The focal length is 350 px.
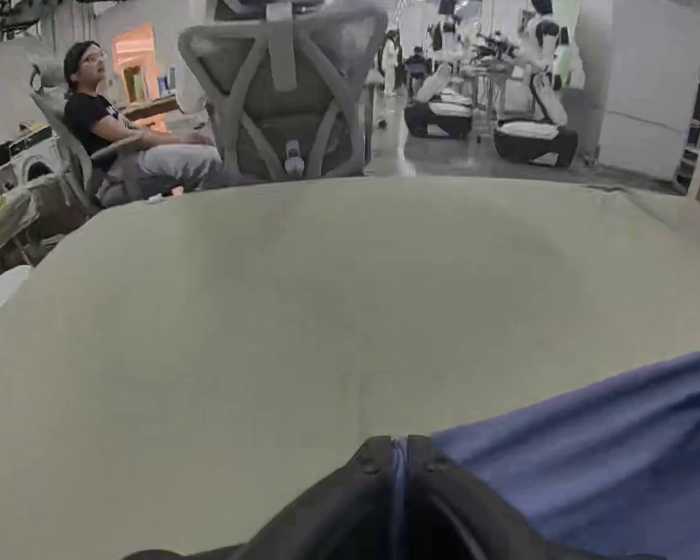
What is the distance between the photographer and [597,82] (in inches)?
86.96

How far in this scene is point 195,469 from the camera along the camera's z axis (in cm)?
27.5

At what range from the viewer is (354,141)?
107.8cm

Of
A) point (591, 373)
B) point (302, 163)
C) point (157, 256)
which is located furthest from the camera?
point (302, 163)

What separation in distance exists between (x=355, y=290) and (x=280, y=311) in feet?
0.354

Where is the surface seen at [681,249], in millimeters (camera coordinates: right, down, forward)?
(713, -77, 514)

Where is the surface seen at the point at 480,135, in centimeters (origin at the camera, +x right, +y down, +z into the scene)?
(133.7, -154.7, 326.3)

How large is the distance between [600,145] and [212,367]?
332.0 cm

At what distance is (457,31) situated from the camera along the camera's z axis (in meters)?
2.731

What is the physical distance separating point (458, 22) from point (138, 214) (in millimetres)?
3470

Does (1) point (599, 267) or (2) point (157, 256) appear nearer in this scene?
(1) point (599, 267)

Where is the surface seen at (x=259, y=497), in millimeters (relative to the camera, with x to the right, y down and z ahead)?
(-83, 183, 253)

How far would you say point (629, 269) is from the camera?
18.59 inches

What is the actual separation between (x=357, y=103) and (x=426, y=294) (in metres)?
0.748

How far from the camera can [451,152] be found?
2.864 meters

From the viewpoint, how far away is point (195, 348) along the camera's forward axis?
1.344 feet

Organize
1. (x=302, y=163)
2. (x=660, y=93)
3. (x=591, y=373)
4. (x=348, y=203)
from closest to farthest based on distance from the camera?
(x=591, y=373) → (x=348, y=203) → (x=302, y=163) → (x=660, y=93)

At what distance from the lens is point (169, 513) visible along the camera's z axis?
237 mm

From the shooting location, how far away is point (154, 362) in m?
0.394

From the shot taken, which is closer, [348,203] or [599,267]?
[599,267]

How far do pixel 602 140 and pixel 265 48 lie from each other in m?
2.973

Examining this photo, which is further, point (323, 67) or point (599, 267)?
point (323, 67)

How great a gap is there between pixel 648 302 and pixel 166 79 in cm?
236.9
